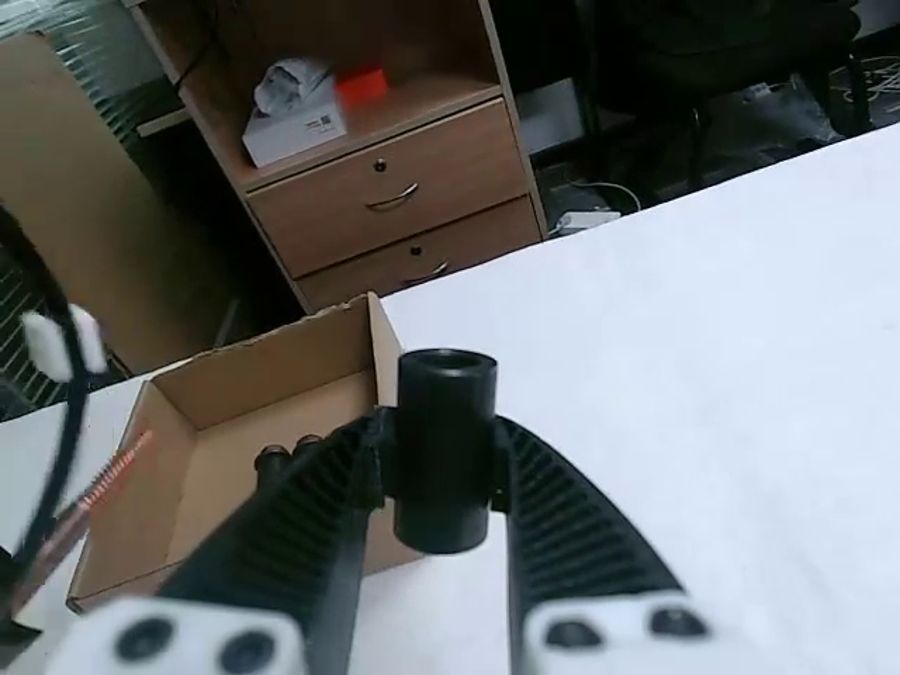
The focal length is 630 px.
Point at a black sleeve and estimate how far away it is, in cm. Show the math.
Position in the image: (445, 449)
Endpoints: (397, 448), (495, 456)
Size in pixels = sqrt((495 - 397)^2 + (456 - 448)^2) = 98 px
Physical size ≈ 2.0 cm
Distance from the camera = focal length * physical size / size in pixels = 630 * 2.0 / 98 = 12.9 cm
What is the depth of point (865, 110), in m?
1.093
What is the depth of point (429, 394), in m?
0.126
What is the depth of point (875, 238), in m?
0.320
